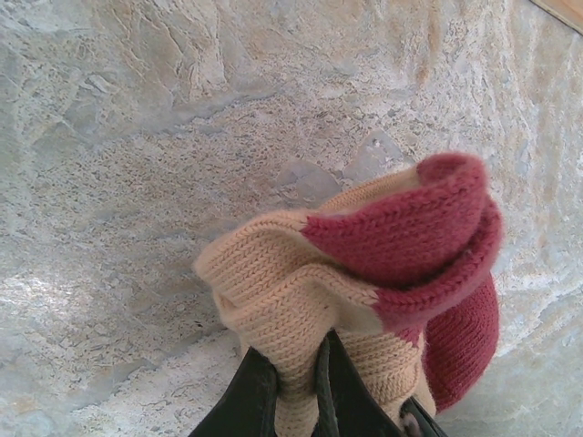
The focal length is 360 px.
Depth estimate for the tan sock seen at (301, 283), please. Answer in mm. About 78 millimetres
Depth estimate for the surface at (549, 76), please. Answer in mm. About 142 millimetres
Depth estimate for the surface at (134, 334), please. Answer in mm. About 110 millimetres
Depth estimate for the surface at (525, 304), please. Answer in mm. About 161 millimetres
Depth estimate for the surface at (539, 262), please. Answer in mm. About 159 millimetres
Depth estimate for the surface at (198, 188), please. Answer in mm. About 109 millimetres
